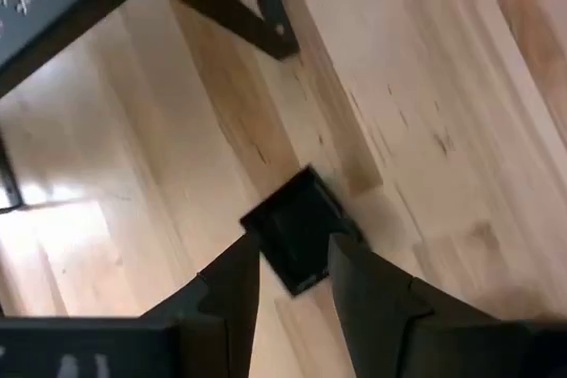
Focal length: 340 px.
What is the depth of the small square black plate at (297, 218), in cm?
23.0
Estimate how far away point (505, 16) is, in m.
0.182
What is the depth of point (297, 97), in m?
0.227
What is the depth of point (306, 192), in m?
0.226
